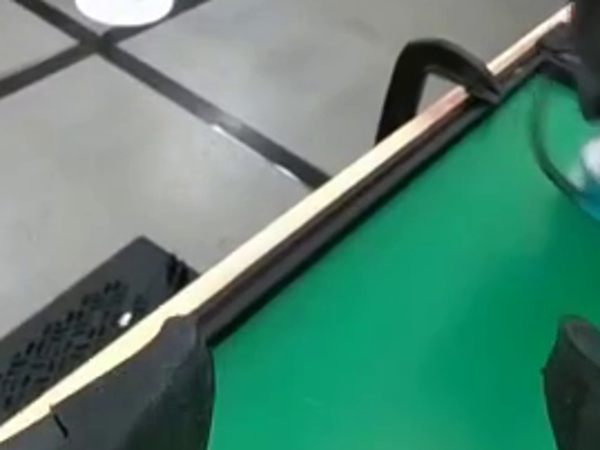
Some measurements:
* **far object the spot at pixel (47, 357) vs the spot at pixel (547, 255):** the spot at pixel (47, 357)
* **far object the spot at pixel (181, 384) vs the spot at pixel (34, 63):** the spot at pixel (34, 63)
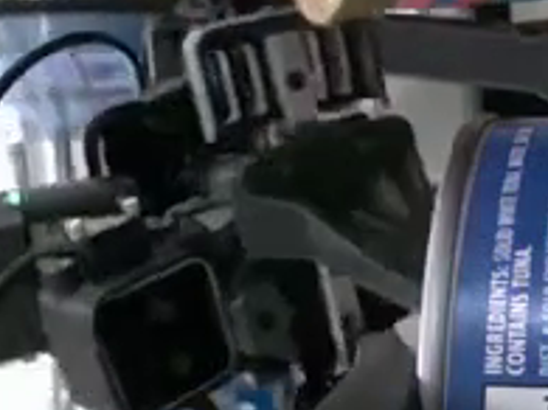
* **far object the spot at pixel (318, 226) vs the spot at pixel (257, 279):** the spot at pixel (257, 279)
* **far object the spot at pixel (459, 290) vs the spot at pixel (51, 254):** the spot at pixel (51, 254)
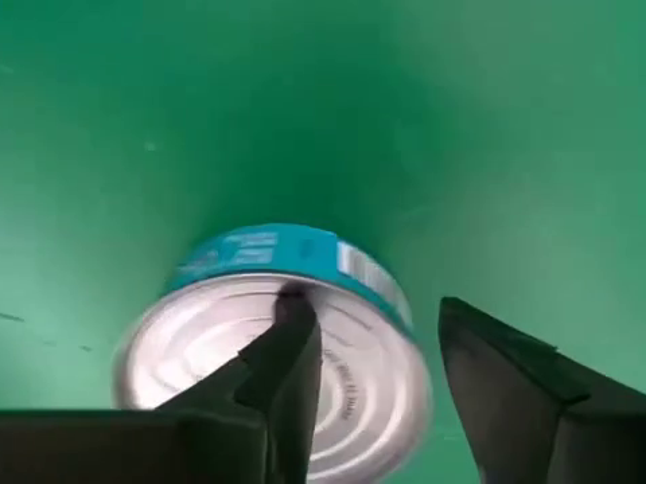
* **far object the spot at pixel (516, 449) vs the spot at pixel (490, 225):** the spot at pixel (490, 225)
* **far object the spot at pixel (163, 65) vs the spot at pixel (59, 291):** the spot at pixel (59, 291)
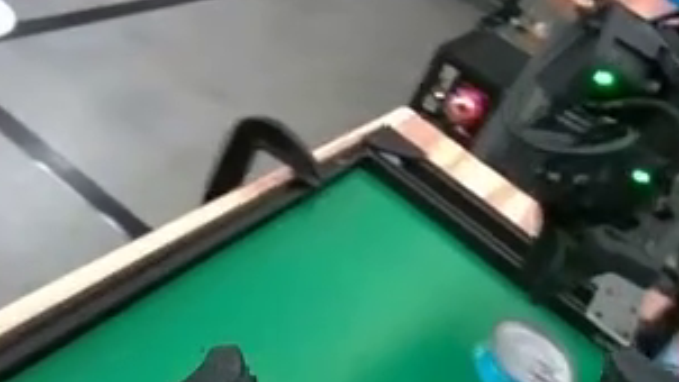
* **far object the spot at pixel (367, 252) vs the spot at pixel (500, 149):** the spot at pixel (500, 149)
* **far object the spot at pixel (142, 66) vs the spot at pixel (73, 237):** the spot at pixel (142, 66)
